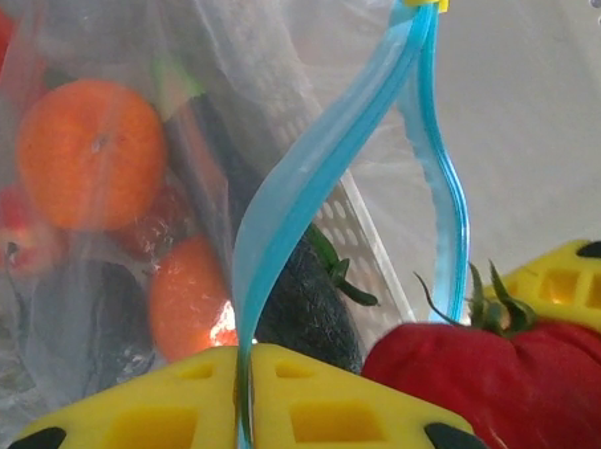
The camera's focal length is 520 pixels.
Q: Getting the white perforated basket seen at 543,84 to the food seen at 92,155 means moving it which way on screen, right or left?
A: left
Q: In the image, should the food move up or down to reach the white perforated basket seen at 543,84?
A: up
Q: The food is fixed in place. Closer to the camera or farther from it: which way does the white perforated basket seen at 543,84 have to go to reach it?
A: closer
